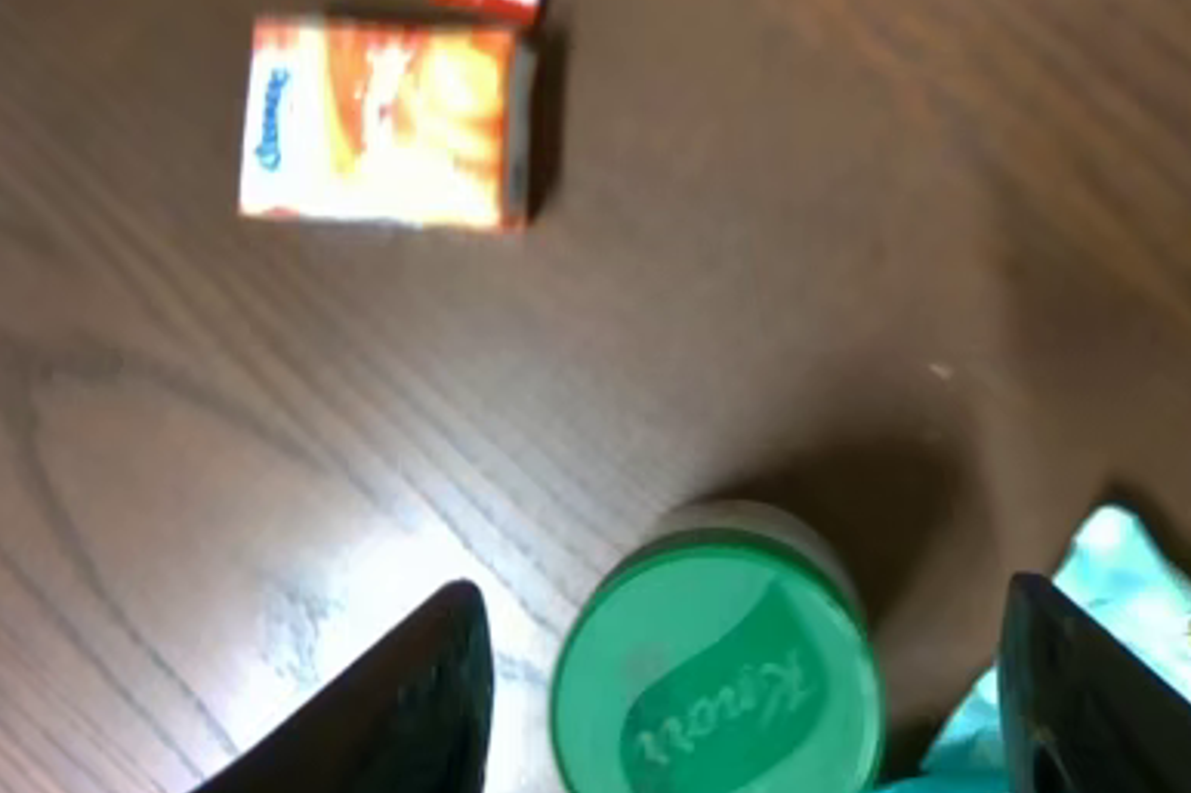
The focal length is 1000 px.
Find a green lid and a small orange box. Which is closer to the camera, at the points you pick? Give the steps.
Green lid: at (720, 714), depth ≈ 19.3 cm
Small orange box: at (390, 106), depth ≈ 26.2 cm
Compare the depths: 19.3 < 26.2
Answer: green lid
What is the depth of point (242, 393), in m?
0.290
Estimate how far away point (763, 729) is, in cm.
19.2
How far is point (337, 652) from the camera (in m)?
0.283
